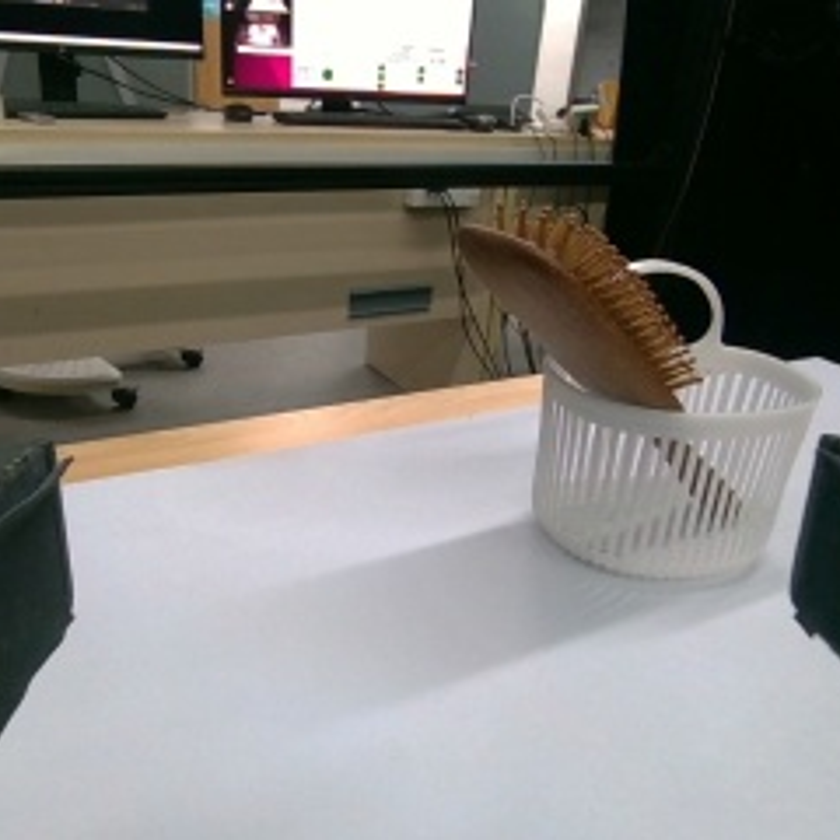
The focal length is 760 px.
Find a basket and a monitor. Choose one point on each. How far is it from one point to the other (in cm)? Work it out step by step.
Basket: at (659, 481), depth ≈ 35.3 cm
Monitor: at (348, 54), depth ≈ 175.7 cm
Difference in the image plane ≈ 89.0 cm
Depth difference = 175.7 - 35.3 = 140.4 cm
Straight-line distance = √(difference in the image plane² + depth difference²) = √(89.0² + 140.4²) = 166.2 cm
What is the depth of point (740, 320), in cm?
165.9
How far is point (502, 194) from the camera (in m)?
1.713
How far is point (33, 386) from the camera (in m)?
1.927
